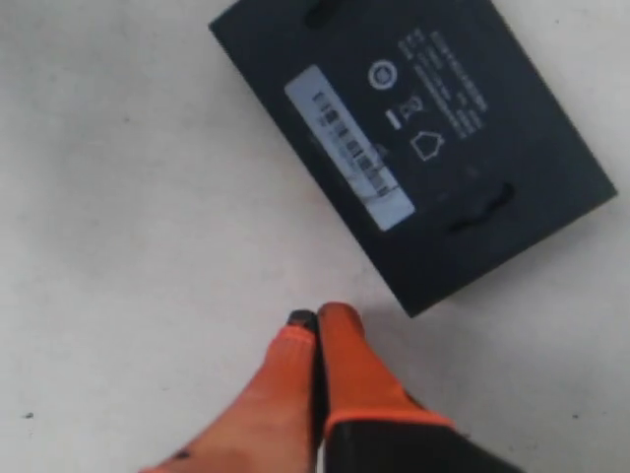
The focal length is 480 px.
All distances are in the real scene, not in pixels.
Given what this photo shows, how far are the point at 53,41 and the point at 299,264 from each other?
3.96 inches

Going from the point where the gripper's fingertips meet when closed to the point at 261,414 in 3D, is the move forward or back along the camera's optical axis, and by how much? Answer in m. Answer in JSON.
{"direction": "back", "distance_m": 0.047}

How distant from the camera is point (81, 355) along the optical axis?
16.2 centimetres

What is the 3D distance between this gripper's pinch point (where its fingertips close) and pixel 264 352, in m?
0.039

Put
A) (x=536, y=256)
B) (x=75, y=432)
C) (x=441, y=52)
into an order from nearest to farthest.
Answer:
(x=441, y=52) < (x=536, y=256) < (x=75, y=432)

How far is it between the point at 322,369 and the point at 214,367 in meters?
0.069

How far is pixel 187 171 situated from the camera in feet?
0.488

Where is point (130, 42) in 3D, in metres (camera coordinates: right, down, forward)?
(-0.055, -0.052, 0.145)

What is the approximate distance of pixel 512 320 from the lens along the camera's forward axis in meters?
0.142

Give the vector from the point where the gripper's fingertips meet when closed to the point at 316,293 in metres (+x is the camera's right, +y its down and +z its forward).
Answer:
(-0.001, -0.010, 0.029)

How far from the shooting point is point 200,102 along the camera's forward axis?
0.145 metres

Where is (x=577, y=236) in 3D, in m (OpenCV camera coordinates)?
(0.073, 0.006, 0.136)

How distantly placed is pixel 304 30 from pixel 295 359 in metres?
0.074

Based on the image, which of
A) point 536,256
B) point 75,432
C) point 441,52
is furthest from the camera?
point 75,432

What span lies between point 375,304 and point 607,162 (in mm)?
75

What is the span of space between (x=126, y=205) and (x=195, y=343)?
0.161 ft

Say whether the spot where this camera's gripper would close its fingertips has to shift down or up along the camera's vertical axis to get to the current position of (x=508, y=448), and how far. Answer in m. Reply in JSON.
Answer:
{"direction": "down", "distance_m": 0.036}

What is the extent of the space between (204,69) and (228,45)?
0.095ft

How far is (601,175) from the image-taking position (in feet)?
0.362

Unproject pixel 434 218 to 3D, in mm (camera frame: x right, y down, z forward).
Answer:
(29, 0, 117)

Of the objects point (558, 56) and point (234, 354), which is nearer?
point (558, 56)

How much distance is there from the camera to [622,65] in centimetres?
12.8

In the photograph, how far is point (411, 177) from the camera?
0.116m

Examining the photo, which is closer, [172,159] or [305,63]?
[305,63]

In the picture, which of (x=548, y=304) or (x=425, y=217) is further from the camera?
(x=548, y=304)

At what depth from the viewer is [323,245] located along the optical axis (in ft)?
0.480

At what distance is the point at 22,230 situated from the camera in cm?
15.9
